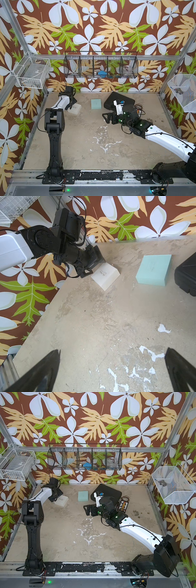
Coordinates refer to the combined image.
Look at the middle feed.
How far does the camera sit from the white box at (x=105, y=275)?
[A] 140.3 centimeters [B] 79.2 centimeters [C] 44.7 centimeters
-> [C]
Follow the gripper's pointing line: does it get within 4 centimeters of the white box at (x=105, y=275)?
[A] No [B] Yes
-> [A]
